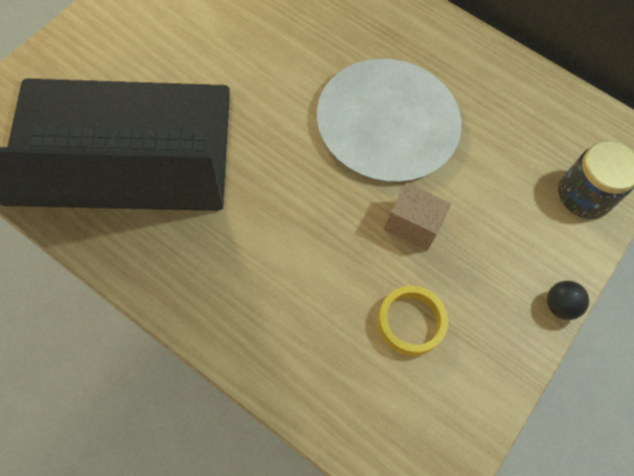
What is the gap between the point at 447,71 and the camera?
43.75 inches

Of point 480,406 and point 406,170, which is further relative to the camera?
point 406,170

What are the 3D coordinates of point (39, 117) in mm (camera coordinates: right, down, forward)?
(-434, -188, 1002)

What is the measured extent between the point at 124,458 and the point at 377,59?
1080 mm

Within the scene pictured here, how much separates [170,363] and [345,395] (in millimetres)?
852

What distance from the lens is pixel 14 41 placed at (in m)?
1.983

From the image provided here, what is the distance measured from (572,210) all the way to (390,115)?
32.2 cm

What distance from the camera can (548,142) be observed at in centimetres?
106.6

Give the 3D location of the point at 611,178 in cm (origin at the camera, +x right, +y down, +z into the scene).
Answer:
(42.3, -8.6, 93.1)

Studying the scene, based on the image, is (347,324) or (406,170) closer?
(347,324)

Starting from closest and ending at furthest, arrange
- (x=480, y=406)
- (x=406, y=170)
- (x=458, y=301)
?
(x=480, y=406) → (x=458, y=301) → (x=406, y=170)

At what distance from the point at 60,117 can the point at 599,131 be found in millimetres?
876

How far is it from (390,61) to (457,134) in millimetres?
173

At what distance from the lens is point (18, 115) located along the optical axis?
39.41 inches

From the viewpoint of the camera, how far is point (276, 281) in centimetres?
93.3

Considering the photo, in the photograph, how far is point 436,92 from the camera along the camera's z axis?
1.074 m

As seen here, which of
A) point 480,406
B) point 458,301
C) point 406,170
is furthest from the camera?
point 406,170

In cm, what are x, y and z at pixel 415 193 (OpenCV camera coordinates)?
(14.3, -6.5, 93.9)

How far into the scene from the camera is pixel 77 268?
0.919 meters

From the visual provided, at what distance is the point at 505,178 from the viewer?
1031 mm

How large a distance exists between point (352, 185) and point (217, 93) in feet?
0.880

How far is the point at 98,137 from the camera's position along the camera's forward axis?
0.995m

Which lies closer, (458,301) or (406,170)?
(458,301)
